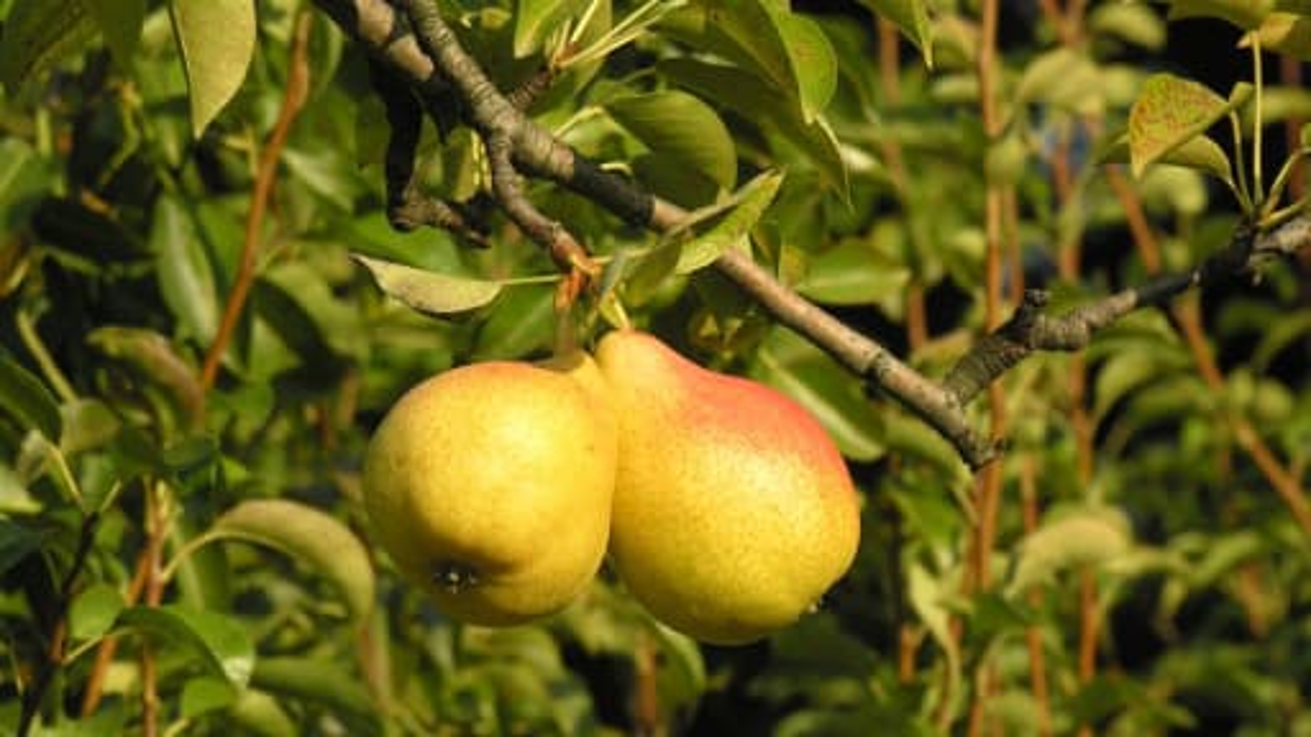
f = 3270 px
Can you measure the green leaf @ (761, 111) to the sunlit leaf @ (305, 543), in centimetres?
about 24.0 centimetres

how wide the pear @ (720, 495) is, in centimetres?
about 6.5 centimetres

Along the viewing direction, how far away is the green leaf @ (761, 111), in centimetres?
about 96.4 centimetres

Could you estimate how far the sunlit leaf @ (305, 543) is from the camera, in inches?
about 43.2 inches

